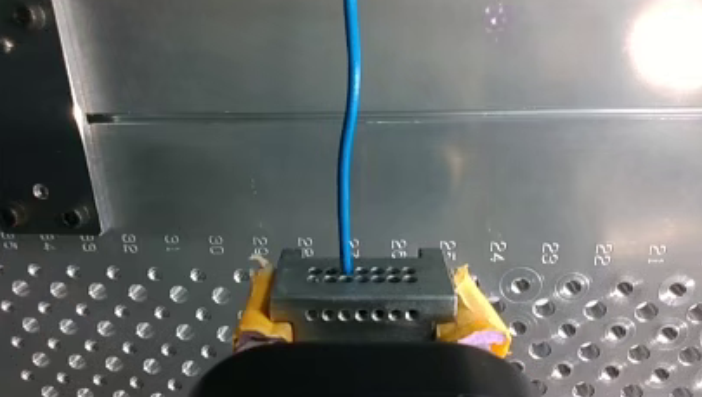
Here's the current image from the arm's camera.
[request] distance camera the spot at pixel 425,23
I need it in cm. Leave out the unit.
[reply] 18.8
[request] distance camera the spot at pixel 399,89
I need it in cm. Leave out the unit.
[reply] 19.6
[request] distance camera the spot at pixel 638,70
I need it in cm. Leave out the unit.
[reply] 18.3
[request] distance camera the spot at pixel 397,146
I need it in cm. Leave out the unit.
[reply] 20.3
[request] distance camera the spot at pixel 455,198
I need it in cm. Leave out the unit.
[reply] 20.7
